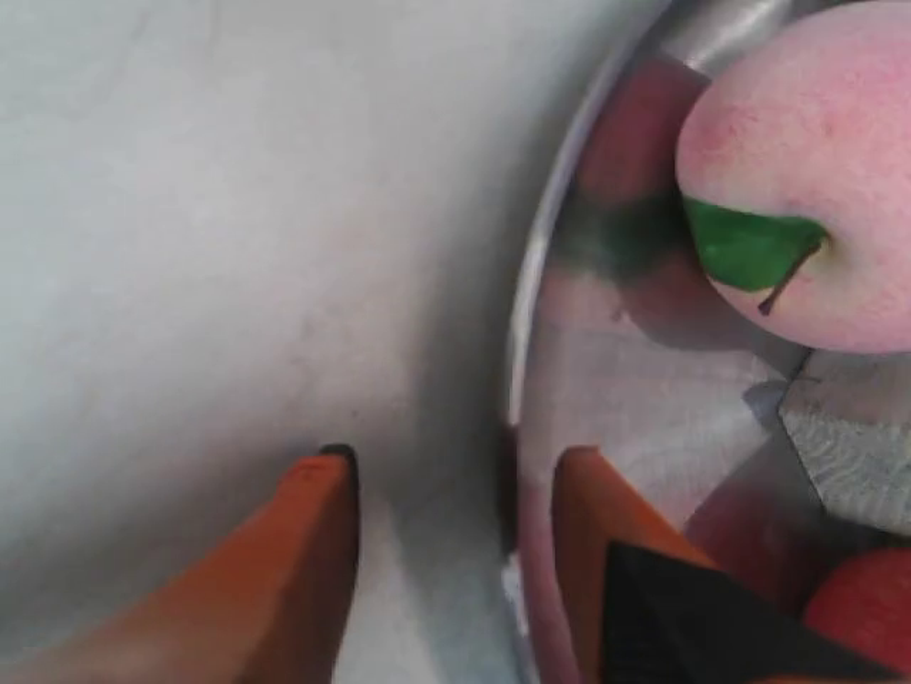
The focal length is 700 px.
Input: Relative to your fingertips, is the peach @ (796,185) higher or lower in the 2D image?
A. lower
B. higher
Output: B
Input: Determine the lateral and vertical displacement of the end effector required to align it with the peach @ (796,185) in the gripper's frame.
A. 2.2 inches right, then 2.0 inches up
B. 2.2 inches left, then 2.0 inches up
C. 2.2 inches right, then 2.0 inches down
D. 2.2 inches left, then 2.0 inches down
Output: A
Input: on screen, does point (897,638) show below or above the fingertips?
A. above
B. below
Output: B
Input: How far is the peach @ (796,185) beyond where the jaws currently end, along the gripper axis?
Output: 0.7 inches
